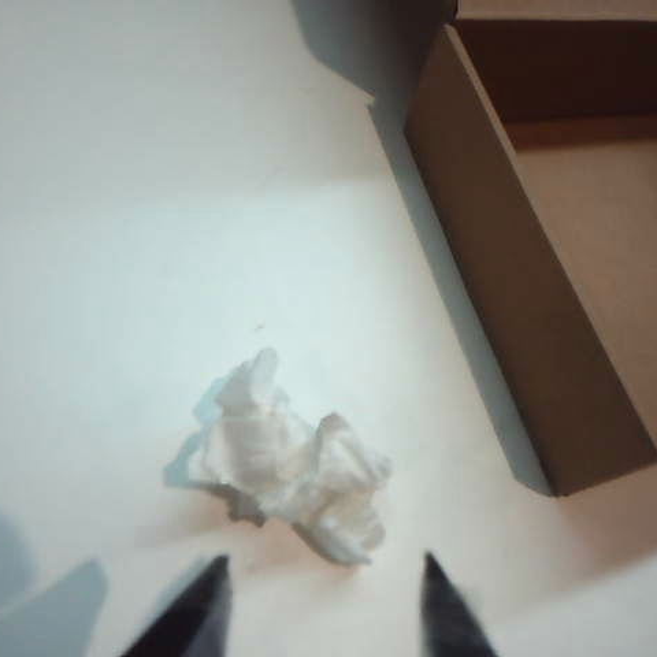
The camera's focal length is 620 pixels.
[request] Quick one: lateral offset from the jaws to the paper box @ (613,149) in inches?
[reply] Right 5.1 inches
[request] From this vantage point, how far off is the paper box in inches?
[reply] 13.4 inches
